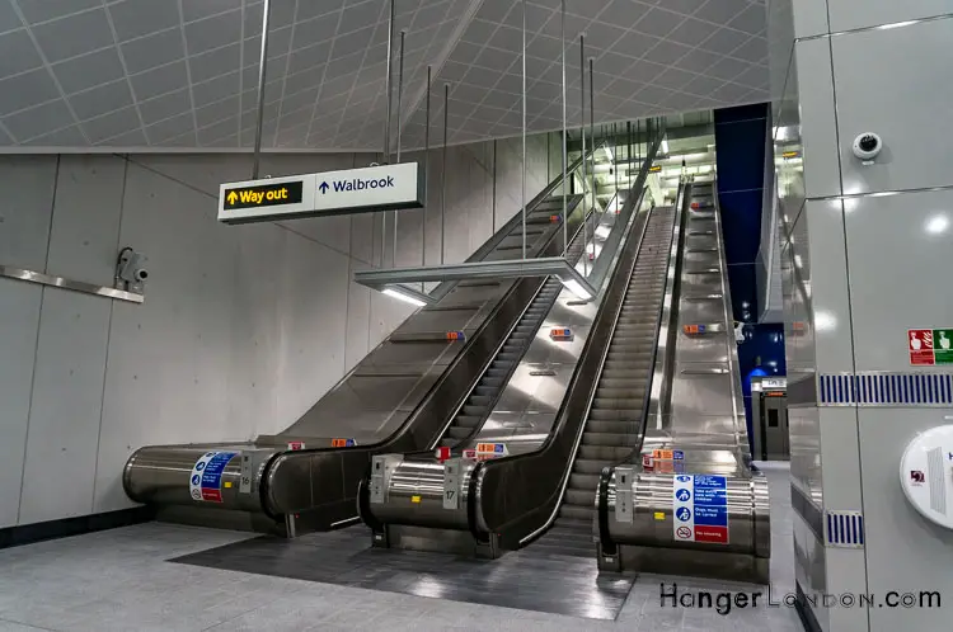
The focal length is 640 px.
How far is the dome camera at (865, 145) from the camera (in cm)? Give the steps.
Endpoints: (867, 131), (867, 163)
Actual size ~ 17.9 cm
Apparent size = 163 - 131 = 32 px
Depth = focal length * actual size / apparent size = 640 * 17.9 / 32 = 358.0 cm
